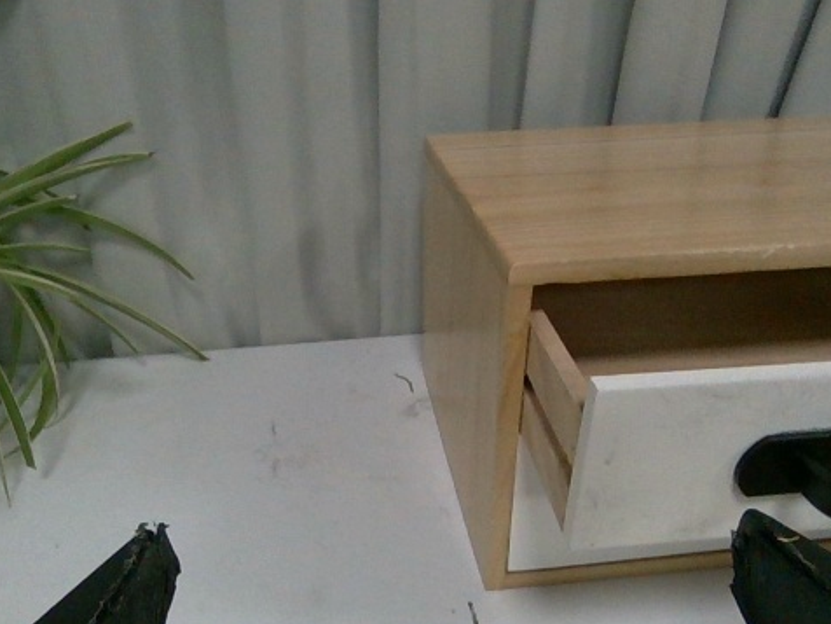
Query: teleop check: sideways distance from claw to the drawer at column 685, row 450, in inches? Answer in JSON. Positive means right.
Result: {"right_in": 4.3}
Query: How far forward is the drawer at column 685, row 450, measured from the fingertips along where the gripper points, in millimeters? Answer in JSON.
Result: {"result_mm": 133}
